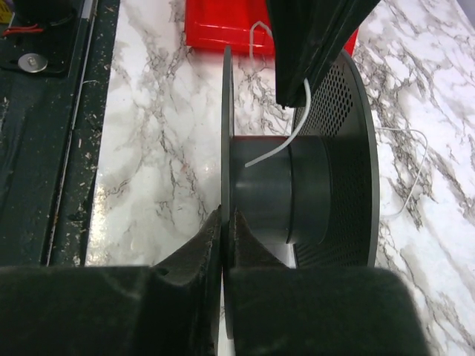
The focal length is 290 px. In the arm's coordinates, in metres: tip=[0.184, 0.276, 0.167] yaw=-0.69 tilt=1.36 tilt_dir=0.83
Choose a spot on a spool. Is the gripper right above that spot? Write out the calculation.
Spool: pixel (310, 196)
Going straight down, the gripper lands at: (227, 218)
Offset right in the picture ≈ 0.053 m
Offset up in the picture ≈ 0.022 m
Picture right, in the arm's axes = (cos(yaw), sin(yaw)) = (cos(-0.69), sin(-0.69)) = (0.771, -0.637)
Picture up, in the arm's axes = (-sin(yaw), cos(yaw)) = (0.637, 0.771)
Move = offset right × picture right + offset up × picture up = 0.053 × (0.771, -0.637) + 0.022 × (0.637, 0.771) = (0.055, -0.017) m
Target = tip + move = (0.184, 0.276) + (0.055, -0.017) = (0.239, 0.259) m
Length of the move = √(0.055² + (-0.017)²) = 0.058 m
Lined up (within 0.02 m)? 0.058 ≥ 0.02, so no
